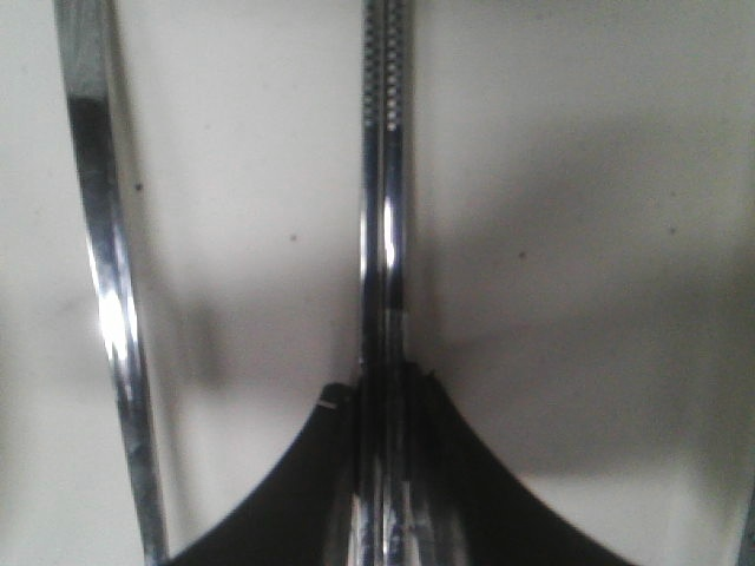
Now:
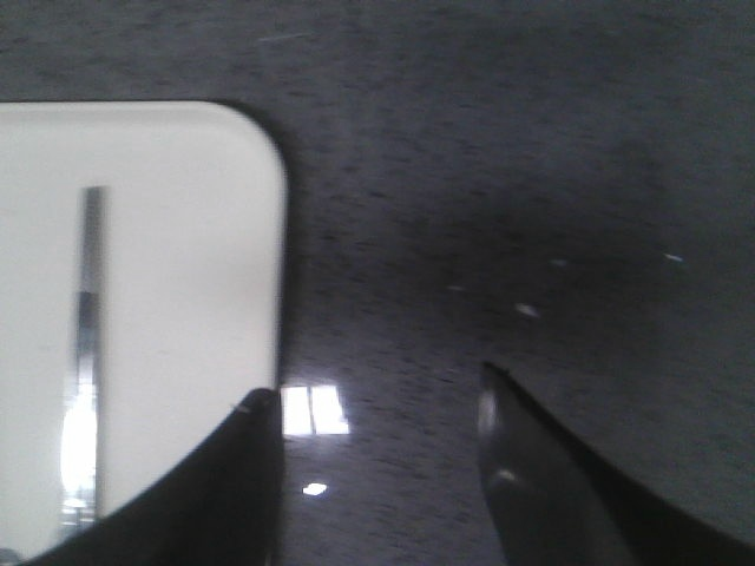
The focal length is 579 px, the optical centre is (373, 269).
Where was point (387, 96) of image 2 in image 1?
out of view
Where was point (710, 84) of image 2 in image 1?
out of view
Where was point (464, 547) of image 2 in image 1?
out of view
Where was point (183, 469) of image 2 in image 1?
on the gripper
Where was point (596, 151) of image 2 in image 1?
out of view
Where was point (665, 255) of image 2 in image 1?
out of view
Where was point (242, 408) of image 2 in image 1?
on the gripper
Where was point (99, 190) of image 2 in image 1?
out of view
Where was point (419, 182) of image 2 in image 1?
out of view
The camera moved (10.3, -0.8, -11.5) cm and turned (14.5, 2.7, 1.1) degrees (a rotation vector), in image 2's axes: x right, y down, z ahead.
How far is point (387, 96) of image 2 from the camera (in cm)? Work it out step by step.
In image 1: out of view, so can't triangulate
Depth ≈ 22.7 cm
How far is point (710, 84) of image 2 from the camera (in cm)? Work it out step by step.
In image 1: out of view, so can't triangulate
Depth ≈ 23.0 cm
